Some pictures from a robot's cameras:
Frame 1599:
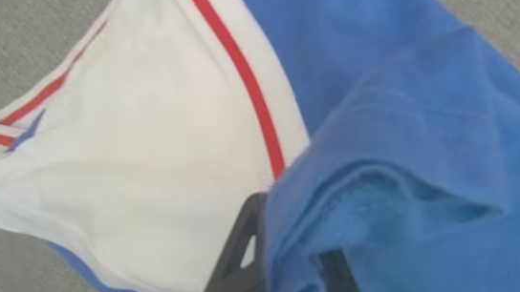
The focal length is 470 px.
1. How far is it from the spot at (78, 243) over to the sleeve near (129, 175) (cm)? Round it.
The Euclidean distance from the spot at (78, 243) to the sleeve near (129, 175) measures 3 cm.
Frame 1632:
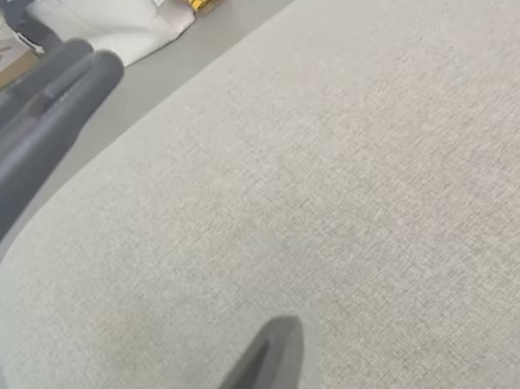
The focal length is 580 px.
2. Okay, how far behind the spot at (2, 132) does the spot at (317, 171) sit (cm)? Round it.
The difference in camera distance, the spot at (317, 171) minus the spot at (2, 132), is 17 cm.
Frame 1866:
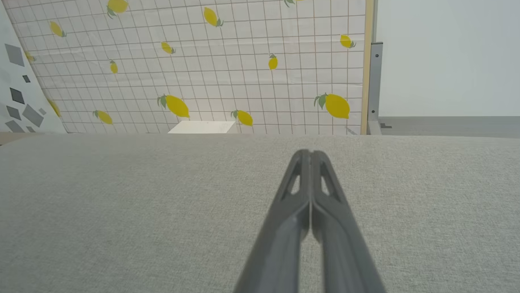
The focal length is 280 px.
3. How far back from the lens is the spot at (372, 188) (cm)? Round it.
The camera sees the spot at (372, 188) at a depth of 32 cm.
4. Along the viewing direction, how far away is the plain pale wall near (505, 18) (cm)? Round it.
From the lens, the plain pale wall near (505, 18) is about 79 cm away.
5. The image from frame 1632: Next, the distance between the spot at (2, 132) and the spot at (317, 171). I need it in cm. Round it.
Between the spot at (2, 132) and the spot at (317, 171), the distance is 20 cm.
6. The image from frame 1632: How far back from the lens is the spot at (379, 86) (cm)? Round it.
The distance from the camera to the spot at (379, 86) is 40 cm.
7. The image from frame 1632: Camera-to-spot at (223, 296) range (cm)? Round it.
The distance from the camera to the spot at (223, 296) is 34 cm.
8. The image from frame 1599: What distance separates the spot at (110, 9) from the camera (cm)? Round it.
From the lens, the spot at (110, 9) is about 19 cm away.
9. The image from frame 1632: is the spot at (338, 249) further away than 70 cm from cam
No
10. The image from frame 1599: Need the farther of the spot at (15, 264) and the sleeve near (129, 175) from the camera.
Measured from the camera, the farther of the spot at (15, 264) and the sleeve near (129, 175) is the spot at (15, 264).
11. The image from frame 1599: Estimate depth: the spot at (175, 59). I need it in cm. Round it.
The spot at (175, 59) appears at a camera distance of 18 cm.
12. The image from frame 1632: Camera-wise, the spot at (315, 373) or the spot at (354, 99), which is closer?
For the spot at (315, 373) versus the spot at (354, 99), closer to the camera is the spot at (315, 373).
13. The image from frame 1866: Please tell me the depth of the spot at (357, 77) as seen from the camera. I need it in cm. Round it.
The image puts the spot at (357, 77) at a depth of 86 cm.
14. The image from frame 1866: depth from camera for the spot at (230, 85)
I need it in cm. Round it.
From the look of it, the spot at (230, 85) is 100 cm from the camera.
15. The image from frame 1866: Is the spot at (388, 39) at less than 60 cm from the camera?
No
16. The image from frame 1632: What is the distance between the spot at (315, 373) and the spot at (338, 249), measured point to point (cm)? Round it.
Measured in 3D, the distance from the spot at (315, 373) to the spot at (338, 249) is 7 cm.
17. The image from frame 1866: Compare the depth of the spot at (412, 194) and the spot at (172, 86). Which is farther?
Of the spot at (412, 194) and the spot at (172, 86), the one sitting further away is the spot at (172, 86).
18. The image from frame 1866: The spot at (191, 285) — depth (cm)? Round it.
In camera coordinates, the spot at (191, 285) has a depth of 25 cm.
